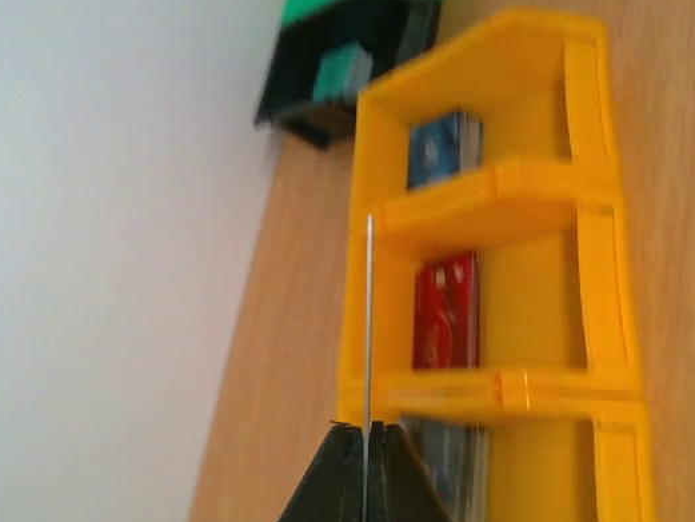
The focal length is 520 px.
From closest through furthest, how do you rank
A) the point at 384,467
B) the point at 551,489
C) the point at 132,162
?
the point at 384,467, the point at 551,489, the point at 132,162

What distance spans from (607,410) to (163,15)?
54.9 cm

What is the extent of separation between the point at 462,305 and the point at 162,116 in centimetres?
37.7

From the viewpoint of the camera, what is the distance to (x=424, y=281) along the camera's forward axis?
408 millimetres

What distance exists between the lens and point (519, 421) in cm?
32.9

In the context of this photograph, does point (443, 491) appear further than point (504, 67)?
No

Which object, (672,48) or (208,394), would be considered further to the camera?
(208,394)

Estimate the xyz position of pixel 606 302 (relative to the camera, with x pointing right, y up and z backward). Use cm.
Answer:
(14.1, -2.2, -27.8)

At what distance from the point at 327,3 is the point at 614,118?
0.971ft

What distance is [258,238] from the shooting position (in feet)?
2.072

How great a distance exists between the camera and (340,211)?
528mm

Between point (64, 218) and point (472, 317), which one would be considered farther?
point (64, 218)

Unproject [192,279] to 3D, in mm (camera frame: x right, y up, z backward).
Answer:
(-170, -21, -580)

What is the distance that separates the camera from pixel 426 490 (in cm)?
6.6

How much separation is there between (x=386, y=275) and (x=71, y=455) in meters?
0.359

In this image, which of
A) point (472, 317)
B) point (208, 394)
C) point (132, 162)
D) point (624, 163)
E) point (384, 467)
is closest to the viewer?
point (384, 467)

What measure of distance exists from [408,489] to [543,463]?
28.8cm

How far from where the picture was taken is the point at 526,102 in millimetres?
396

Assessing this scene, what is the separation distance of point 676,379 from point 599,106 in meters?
0.167

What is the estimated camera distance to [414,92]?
15.95 inches

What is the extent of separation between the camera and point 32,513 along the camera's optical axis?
481 mm

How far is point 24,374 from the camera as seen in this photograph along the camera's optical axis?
47.4 cm

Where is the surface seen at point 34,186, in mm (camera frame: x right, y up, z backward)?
(-283, 67, -476)
